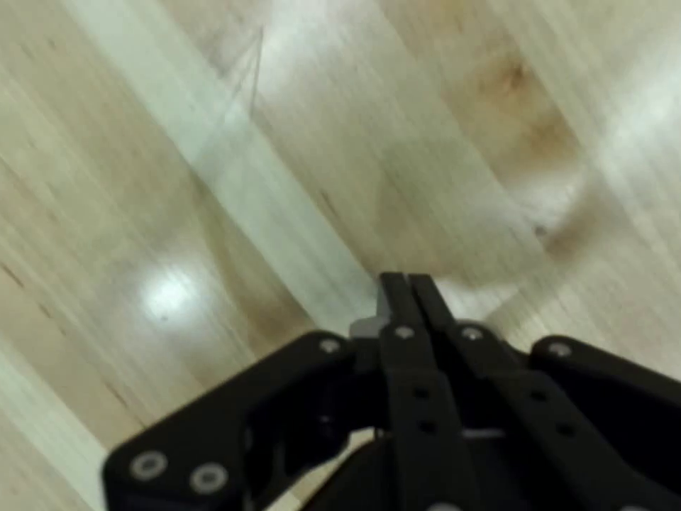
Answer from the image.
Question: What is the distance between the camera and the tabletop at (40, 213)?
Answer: It's roughly 190 millimetres from the lens.

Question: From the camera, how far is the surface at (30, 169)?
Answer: Maybe 185 millimetres.

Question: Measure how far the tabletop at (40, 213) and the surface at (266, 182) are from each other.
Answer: I get 88 millimetres.

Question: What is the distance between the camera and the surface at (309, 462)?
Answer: About 114 millimetres.

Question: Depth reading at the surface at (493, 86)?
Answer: I'd say 166 millimetres.

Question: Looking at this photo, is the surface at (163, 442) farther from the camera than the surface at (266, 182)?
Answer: no

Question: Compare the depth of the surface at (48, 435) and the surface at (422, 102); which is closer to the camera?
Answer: Closer: the surface at (422, 102)

